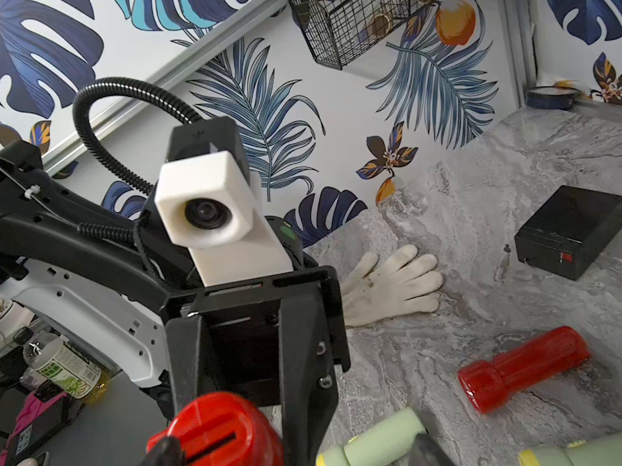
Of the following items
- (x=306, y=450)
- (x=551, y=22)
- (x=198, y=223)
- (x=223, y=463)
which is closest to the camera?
(x=223, y=463)

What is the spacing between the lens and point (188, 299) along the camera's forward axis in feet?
0.671

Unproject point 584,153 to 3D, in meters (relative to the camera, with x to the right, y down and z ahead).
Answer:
(0.424, -0.113, 0.582)

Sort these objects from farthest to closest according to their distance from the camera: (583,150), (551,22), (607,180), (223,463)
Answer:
(551,22) > (583,150) > (607,180) > (223,463)

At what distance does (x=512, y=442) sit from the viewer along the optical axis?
1.159 feet

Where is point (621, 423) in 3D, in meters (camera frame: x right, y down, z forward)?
(0.280, 0.162, 0.329)

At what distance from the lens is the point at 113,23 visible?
545 mm

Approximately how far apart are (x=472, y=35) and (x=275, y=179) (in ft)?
1.499

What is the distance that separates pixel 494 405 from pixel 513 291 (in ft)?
0.522

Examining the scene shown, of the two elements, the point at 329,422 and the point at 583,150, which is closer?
the point at 329,422

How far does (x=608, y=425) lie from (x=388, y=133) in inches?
22.51

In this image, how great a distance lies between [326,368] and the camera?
18.1 centimetres

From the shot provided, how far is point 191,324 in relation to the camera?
17.7 cm

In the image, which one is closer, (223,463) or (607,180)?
(223,463)

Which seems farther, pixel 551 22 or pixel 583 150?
pixel 551 22

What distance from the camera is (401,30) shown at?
68.2 cm

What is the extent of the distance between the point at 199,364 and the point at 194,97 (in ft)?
1.868

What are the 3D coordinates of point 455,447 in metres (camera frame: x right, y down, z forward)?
(0.150, 0.210, 0.371)

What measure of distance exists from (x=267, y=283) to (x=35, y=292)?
0.320m

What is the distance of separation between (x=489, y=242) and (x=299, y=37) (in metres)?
0.449

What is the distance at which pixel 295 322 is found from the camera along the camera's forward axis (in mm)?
172

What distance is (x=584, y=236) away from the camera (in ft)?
1.391

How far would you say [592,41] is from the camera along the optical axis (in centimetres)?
63.6
